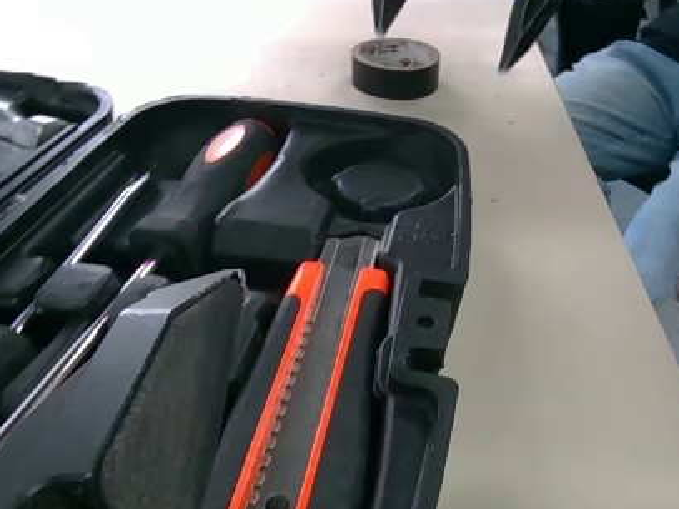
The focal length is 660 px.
> Order the surface at (322, 153) and the surface at (123, 484) by distance to the camera: which is closest?
surface at (123, 484)
> What's the 3D distance the surface at (62, 165) to the surface at (123, 484)? Answer in centimeters. Digits only.
20.7
> Which is closer to the camera if you compare the surface at (32, 270) and the surface at (87, 132)?
surface at (32, 270)
> I'd like the distance from the camera to the surface at (375, 273). Answer in centimeters. Digits only.
19.9
> Who is nearer to the camera, the surface at (193, 366) or the surface at (62, 165)?
surface at (193, 366)
> Now find how far the surface at (375, 273) is from the surface at (322, 153). Answer in centimeters. Digits only.
8.0
